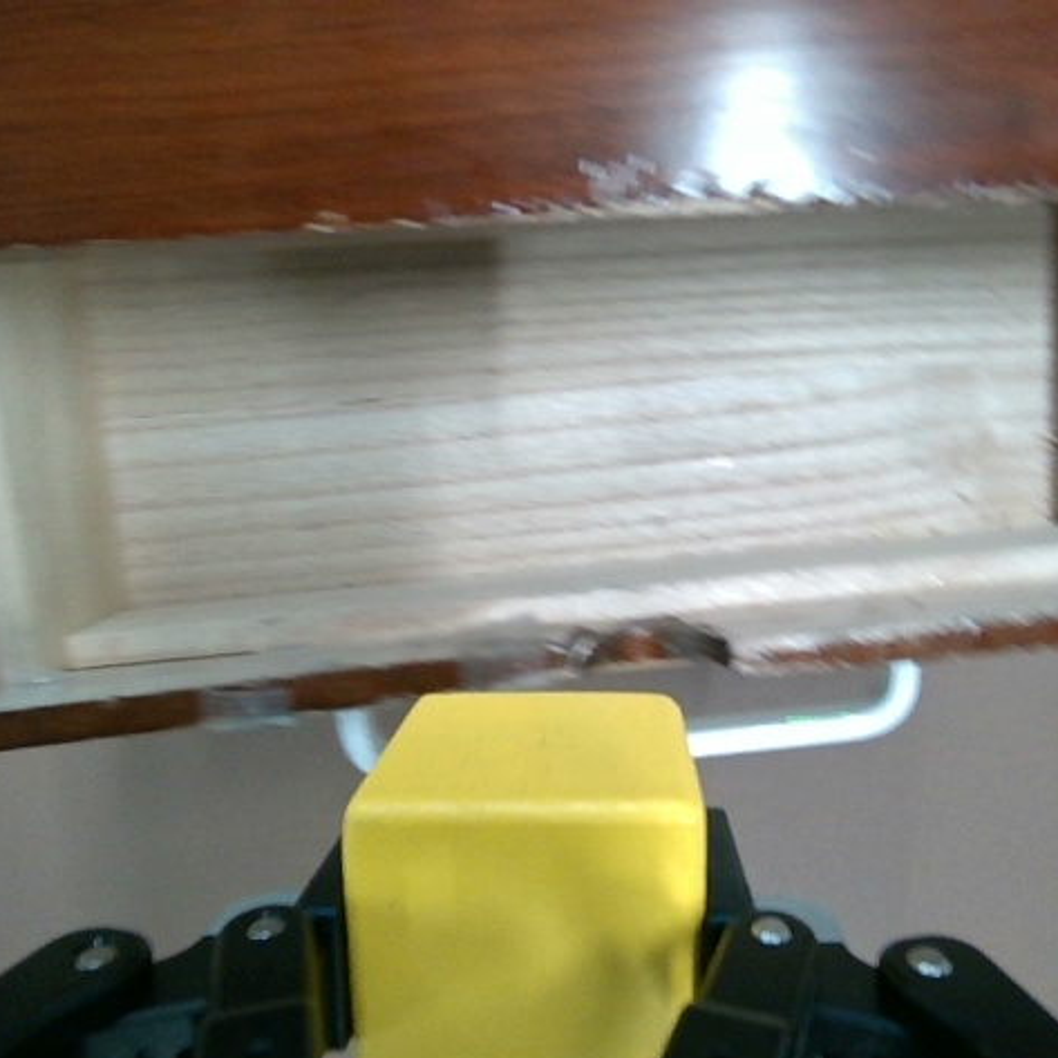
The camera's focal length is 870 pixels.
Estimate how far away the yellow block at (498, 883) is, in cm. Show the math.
Actual size ≈ 5.0 cm
Opposite edges: (345, 883), (703, 883)
Size in pixels = 703 − 345 = 358 px
Distance = focal length × actual size ÷ size in pixels = 870 × 5.0 ÷ 358 = 12.2 cm
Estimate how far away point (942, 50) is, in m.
0.18
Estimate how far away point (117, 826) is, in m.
0.39
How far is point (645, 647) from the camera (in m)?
0.22
